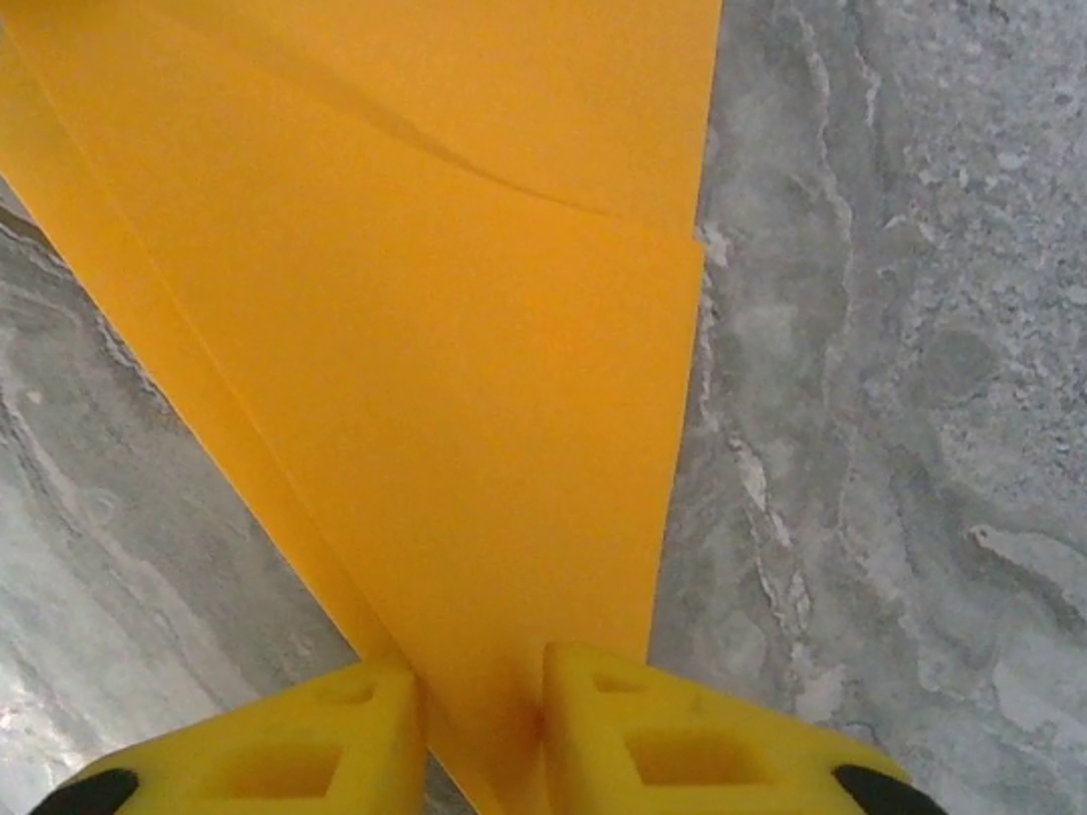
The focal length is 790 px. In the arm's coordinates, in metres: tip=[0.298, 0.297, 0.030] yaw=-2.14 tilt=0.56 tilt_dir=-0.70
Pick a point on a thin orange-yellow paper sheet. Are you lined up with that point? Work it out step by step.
Thin orange-yellow paper sheet: pixel (361, 160)
Going straight down, the gripper lands at: (483, 673)
Offset right in the image ≈ -0.015 m
Offset up in the image ≈ 0.065 m
Image right, in the arm's axes = (cos(yaw), sin(yaw)) = (cos(-2.14), sin(-2.14)) = (-0.539, -0.842)
Image up, in the arm's axes = (-sin(yaw), cos(yaw)) = (0.842, -0.539)
Move = offset right * image right + offset up * image up = -0.015 * (-0.539, -0.842) + 0.065 * (0.842, -0.539) = (0.063, -0.022) m
Goal = tip + move = (0.298, 0.297) + (0.063, -0.022) = (0.361, 0.275) m
Length of the move = sqrt(0.063^2 + (-0.022)^2) = 0.067 m
Lined up (within 0.02 m)? 0.067 >= 0.02, so no
